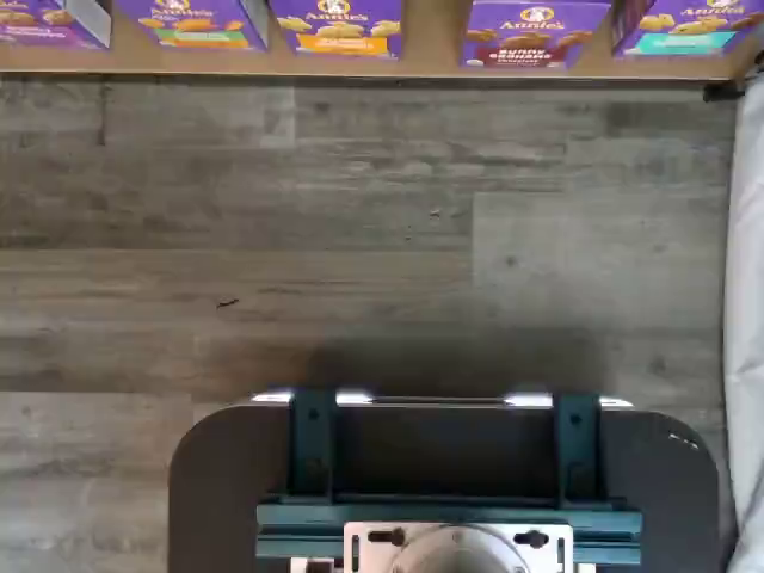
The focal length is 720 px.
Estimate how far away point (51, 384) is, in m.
1.013
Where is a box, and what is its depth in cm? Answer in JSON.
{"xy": [535, 34], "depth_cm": 80.0}
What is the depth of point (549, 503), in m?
0.619
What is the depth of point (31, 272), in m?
1.014
